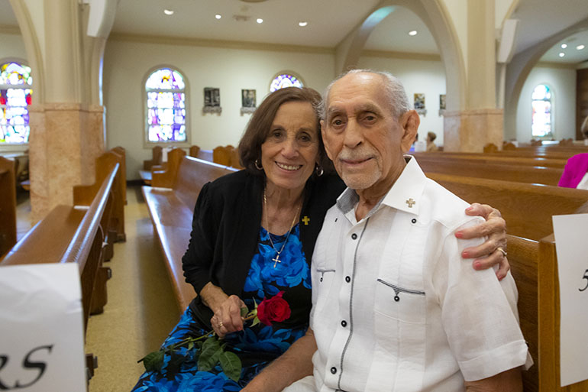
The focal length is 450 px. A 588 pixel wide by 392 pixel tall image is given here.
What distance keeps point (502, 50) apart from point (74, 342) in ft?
27.1

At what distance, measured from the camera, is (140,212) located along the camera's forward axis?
25.0 feet

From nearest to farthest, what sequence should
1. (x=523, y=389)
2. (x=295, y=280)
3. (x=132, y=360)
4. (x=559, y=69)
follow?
(x=523, y=389), (x=295, y=280), (x=132, y=360), (x=559, y=69)

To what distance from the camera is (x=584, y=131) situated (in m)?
3.72

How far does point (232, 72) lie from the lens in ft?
44.1

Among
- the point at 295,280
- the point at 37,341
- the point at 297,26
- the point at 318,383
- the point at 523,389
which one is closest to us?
the point at 37,341

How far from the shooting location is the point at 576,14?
12.0 meters

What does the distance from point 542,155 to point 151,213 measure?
12.0ft

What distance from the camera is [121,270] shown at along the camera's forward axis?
413 centimetres

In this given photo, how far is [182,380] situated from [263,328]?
309 millimetres

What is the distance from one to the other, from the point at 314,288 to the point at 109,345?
1.83 metres

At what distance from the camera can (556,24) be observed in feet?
42.0

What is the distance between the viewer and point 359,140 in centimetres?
118

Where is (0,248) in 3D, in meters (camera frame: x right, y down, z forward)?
(-2.52, 0.45, 3.85)

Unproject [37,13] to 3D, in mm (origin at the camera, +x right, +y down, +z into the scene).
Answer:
(-3220, -2294, 5637)

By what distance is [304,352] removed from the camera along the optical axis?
1.42 metres

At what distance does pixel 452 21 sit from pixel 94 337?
7118 mm

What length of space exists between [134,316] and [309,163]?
2116mm

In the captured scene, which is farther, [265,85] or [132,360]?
[265,85]

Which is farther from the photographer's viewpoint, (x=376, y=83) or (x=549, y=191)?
(x=549, y=191)

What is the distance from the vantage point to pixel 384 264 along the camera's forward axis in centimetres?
108

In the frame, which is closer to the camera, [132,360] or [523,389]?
[523,389]

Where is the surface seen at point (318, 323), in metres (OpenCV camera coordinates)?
(0.07, 0.36, 1.26)
